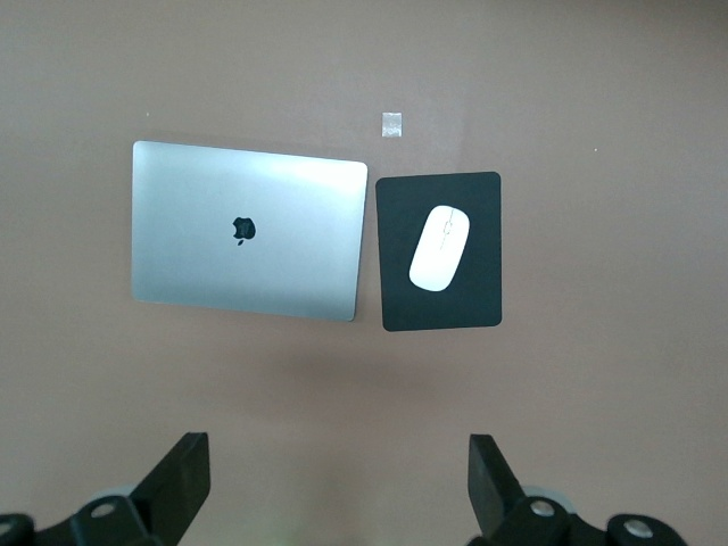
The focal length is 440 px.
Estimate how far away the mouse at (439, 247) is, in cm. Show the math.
Actual size ≈ 11.4 cm
Edges: (426, 289), (453, 207)
Size in pixels = √((453 − 426)² + (289 − 207)²) = 86 px
Distance from the camera = focal length × actual size ÷ size in pixels = 440 × 11.4 ÷ 86 = 58.3 cm
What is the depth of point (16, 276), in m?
0.606
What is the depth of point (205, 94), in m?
0.561
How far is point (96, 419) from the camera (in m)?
0.639
